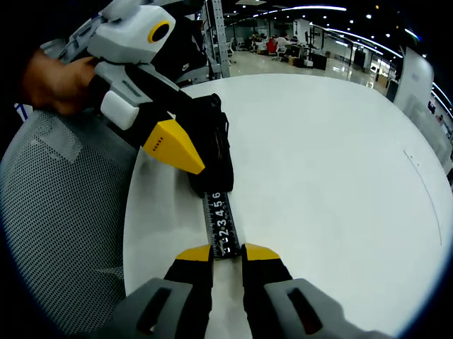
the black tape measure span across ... 2.3 cm
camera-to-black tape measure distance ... 11.7 cm
